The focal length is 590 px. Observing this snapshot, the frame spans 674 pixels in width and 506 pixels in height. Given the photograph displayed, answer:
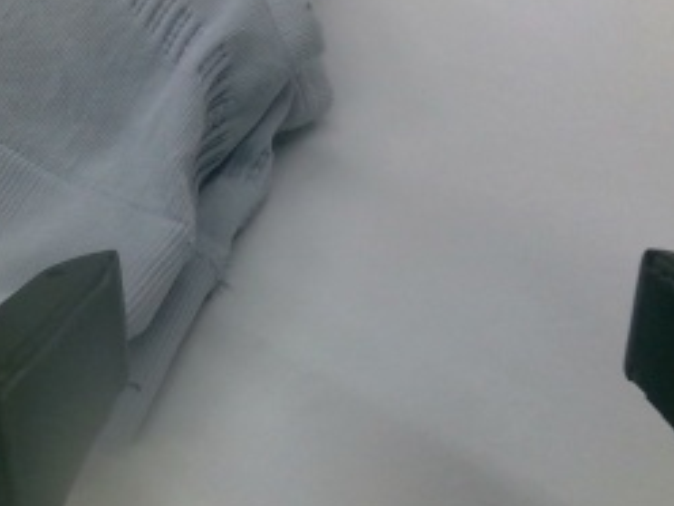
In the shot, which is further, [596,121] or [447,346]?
[596,121]

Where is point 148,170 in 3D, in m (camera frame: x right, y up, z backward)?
(-0.052, 0.023, -0.161)

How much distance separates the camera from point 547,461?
145mm

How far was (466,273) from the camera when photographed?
180 mm

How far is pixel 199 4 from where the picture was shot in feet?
0.588

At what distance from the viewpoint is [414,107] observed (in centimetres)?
22.7

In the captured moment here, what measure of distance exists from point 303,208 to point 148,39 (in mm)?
71

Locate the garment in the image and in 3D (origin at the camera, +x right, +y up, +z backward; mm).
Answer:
(17,129), at (-86, 33, -155)

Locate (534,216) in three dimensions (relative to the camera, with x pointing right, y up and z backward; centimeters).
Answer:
(6.3, 1.2, -19.2)

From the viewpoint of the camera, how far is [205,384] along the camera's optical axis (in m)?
0.161

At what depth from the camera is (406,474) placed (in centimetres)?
14.4

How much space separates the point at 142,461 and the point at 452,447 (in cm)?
7.8

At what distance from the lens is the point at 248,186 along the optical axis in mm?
200

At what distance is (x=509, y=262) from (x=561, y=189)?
38 millimetres

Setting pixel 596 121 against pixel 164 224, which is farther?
pixel 596 121

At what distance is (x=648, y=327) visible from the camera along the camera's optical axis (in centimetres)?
9.2

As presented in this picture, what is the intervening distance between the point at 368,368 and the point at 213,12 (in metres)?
0.117

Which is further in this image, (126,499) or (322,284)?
(322,284)
